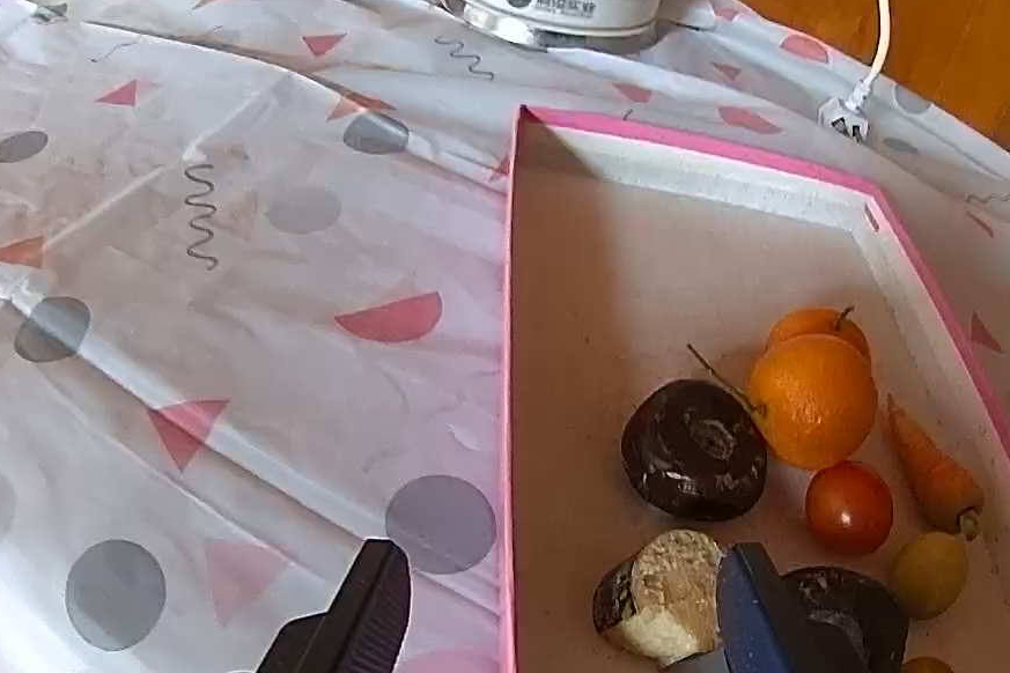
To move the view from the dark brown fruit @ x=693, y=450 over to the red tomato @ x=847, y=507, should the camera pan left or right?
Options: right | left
right
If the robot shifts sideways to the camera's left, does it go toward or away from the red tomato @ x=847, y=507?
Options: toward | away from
away from
